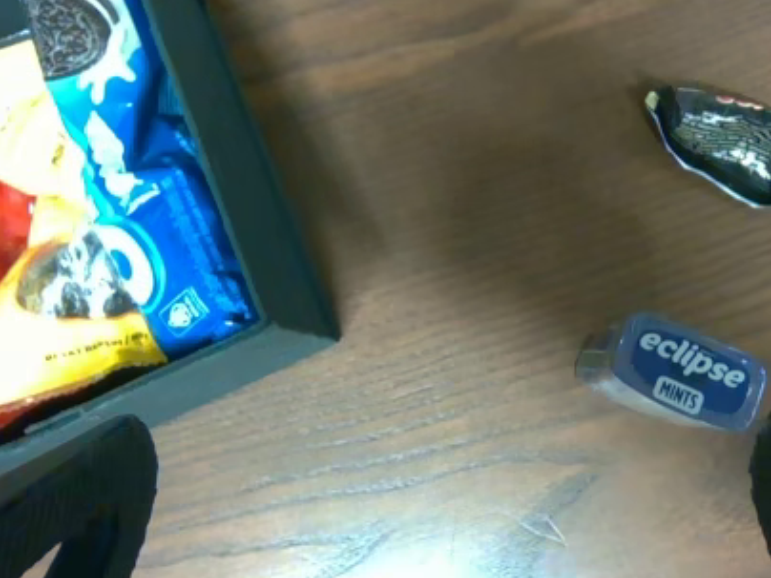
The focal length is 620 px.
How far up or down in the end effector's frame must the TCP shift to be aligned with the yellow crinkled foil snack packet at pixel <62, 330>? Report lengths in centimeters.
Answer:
down: 4.7 centimeters
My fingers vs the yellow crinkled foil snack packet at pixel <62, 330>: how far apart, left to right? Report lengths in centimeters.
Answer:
left: 13.4 centimeters
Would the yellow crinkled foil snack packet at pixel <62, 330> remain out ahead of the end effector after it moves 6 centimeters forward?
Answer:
yep
